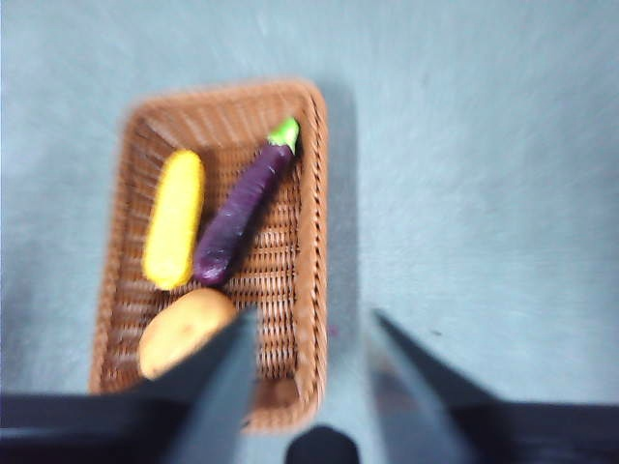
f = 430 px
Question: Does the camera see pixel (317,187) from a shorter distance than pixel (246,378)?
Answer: No

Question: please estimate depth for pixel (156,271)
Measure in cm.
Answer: 37.0 cm

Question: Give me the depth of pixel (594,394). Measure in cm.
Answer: 33.4 cm

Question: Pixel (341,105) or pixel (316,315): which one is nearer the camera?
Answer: Pixel (316,315)

